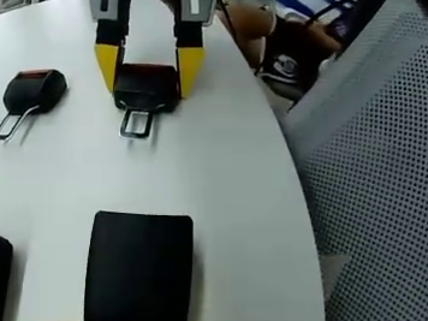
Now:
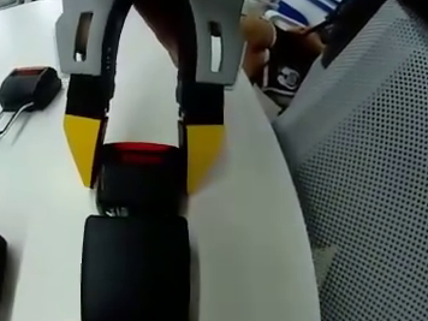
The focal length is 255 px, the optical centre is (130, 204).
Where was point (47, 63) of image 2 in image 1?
[51, 65]
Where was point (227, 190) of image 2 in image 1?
[232, 191]
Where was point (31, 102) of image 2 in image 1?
[37, 105]
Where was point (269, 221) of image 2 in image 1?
[275, 223]
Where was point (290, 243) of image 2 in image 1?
[296, 245]
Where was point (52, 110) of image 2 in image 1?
[57, 111]
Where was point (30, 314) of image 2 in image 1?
[34, 315]
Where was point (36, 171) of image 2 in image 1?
[41, 174]
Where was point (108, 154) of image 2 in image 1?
moved
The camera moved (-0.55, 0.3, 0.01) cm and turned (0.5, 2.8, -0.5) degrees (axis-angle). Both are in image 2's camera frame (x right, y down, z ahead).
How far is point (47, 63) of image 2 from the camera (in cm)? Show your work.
Same point in image 1: (51, 65)
Lens distortion: too large to triangulate
Depth ≈ 25.8 cm
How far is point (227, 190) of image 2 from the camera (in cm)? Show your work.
Same point in image 1: (232, 191)
Lens distortion: too large to triangulate
Depth ≈ 16.8 cm
